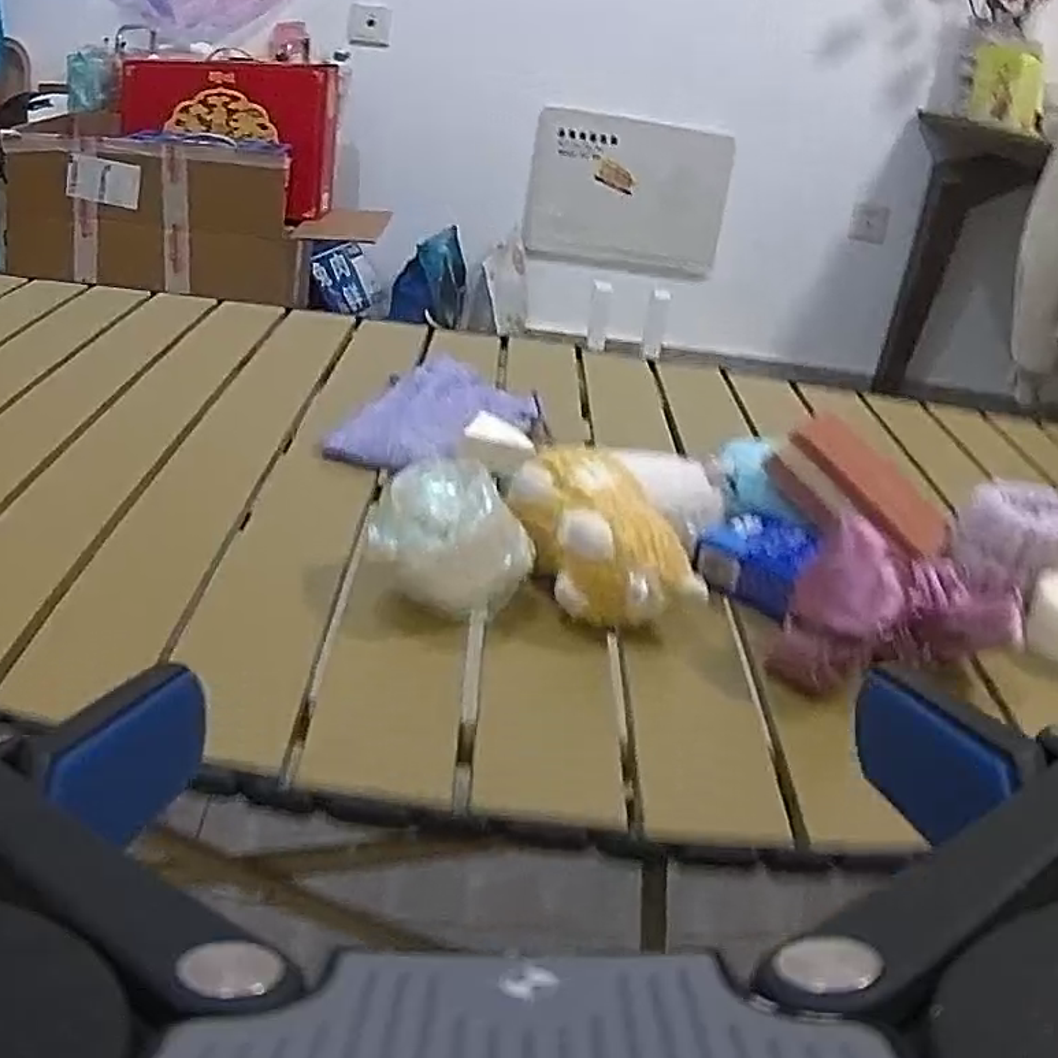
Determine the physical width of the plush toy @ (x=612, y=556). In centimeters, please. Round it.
Roughly 6 cm.
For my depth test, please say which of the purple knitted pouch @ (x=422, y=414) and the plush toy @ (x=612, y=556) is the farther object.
The purple knitted pouch, it's more distant.
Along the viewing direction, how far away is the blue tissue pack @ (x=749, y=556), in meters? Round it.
Maybe 0.49 m.
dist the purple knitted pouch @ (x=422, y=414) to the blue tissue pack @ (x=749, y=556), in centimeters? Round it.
My estimate is 23 cm.
